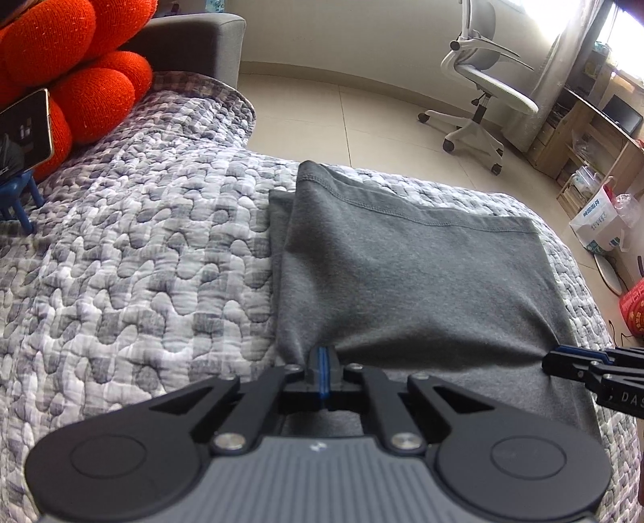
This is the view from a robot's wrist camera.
From the camera, how far is the spot at pixel <387, 41>?
around 1.41 m

Is the spot at pixel <85, 195> or is the spot at pixel <506, 127> the farther one from the camera?
the spot at pixel <506, 127>

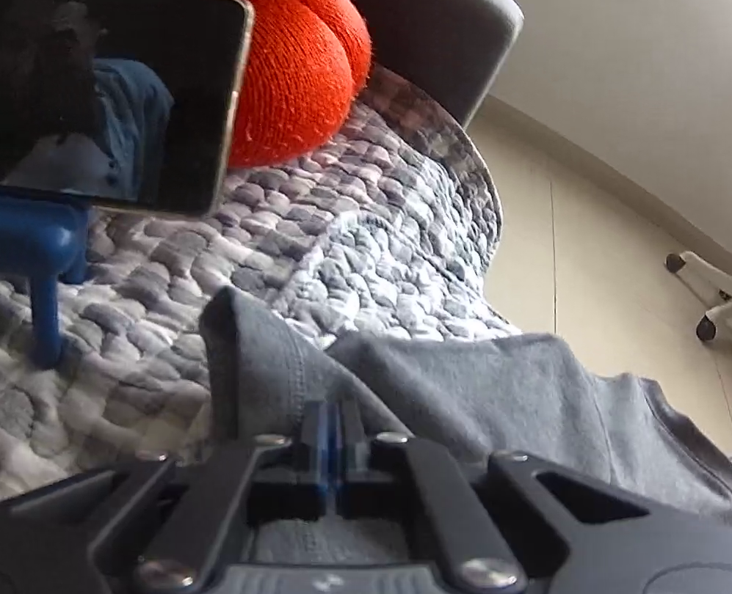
From the camera, how far is the spot at pixel <526, 2>?
around 1.63 m

Is the spot at pixel <531, 236> or is the spot at pixel <38, 66> the farther one from the camera?
the spot at pixel <531, 236>

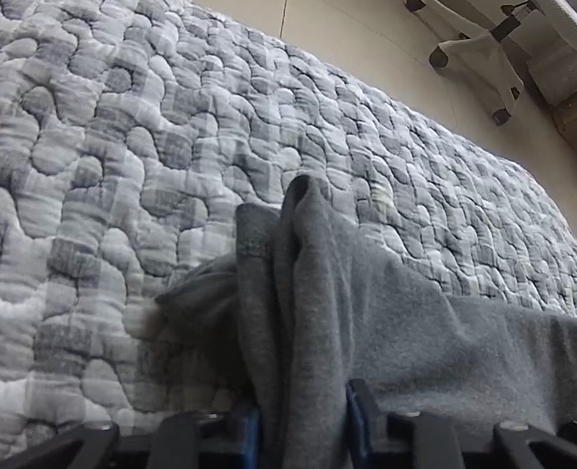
From the camera, how far is the spot at pixel <367, 102>?
around 0.33 m

Is the spot at pixel <521, 69> or is the spot at pixel <130, 274> the farther one from the camera?
the spot at pixel <521, 69>

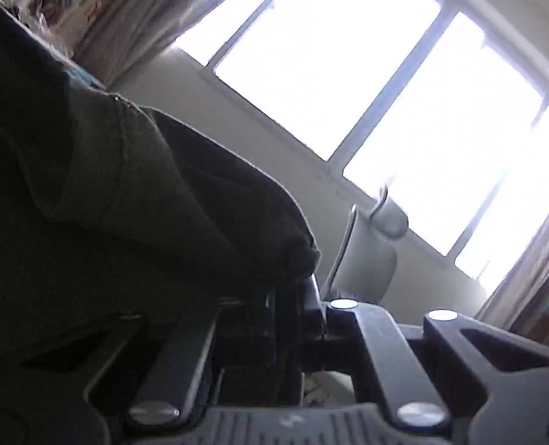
From the camera, how far is the spot at pixel <328, 82>?
around 2.08 m

Is the spot at pixel <350, 317> or is the spot at pixel <319, 142> the farther one from the camera?
the spot at pixel <319, 142>

